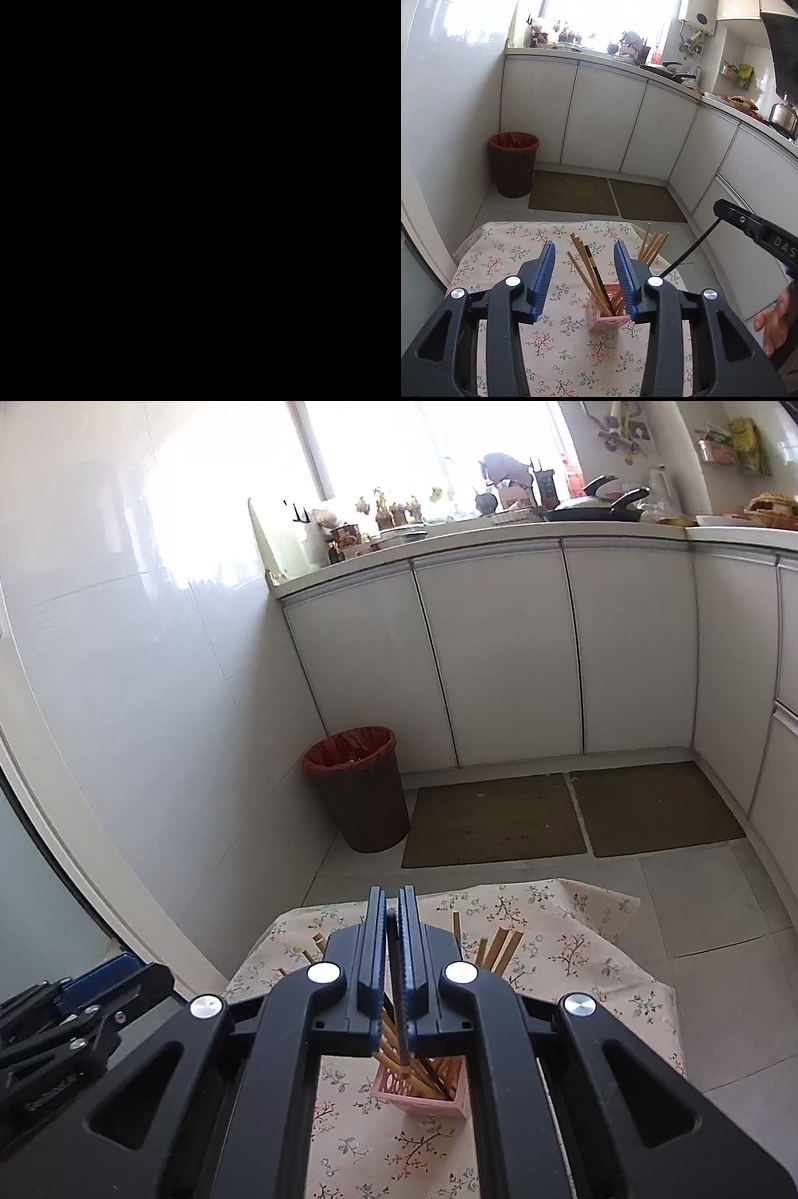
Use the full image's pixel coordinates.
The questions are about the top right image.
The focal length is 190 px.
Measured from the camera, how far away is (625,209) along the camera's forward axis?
1117 mm

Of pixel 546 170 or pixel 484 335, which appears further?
pixel 546 170

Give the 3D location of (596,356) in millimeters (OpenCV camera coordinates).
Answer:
(1, 314, 279)

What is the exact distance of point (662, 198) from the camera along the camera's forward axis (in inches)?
51.58

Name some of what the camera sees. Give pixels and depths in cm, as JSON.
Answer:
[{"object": "floral tablecloth", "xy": [513, 256], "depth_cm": 41.1}, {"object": "small pink holder", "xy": [608, 320], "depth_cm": 26.9}]

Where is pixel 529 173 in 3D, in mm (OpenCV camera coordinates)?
(-366, -128, 931)

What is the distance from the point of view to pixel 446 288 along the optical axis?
288 mm

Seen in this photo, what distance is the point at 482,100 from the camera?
2.021ft

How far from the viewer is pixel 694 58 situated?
3.973 feet

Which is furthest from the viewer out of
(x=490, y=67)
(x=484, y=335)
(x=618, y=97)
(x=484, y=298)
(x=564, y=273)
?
(x=618, y=97)

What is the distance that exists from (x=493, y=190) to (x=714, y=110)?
1.392m

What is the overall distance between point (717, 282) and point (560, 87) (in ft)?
4.441

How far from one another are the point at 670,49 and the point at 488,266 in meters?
1.920

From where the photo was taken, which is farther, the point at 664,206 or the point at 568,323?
the point at 664,206

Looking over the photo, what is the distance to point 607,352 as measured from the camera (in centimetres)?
28.9

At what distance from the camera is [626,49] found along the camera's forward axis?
1151mm

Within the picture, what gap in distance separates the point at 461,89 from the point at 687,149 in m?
1.293

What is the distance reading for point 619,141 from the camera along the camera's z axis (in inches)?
44.76
